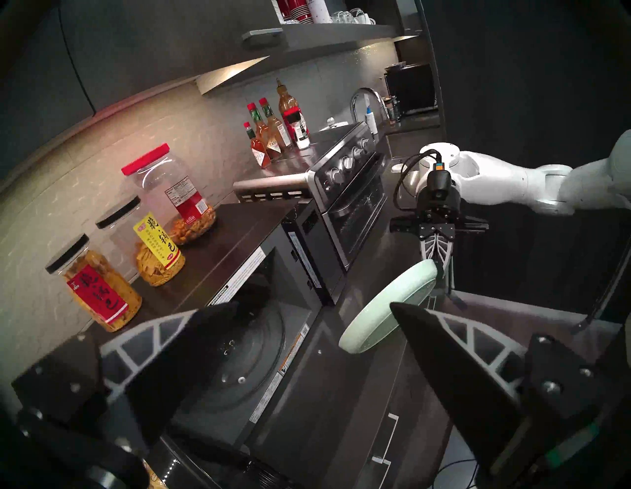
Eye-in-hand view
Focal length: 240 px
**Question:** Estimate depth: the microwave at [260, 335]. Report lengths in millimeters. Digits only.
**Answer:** 609

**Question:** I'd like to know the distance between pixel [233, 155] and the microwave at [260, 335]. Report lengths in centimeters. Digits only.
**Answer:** 59.7

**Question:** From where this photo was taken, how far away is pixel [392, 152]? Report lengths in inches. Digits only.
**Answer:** 70.7

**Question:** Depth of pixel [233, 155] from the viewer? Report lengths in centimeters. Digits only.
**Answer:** 81.0

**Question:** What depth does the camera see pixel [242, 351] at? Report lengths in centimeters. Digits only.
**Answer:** 58.6

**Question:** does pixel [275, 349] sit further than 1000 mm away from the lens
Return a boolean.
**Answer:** false

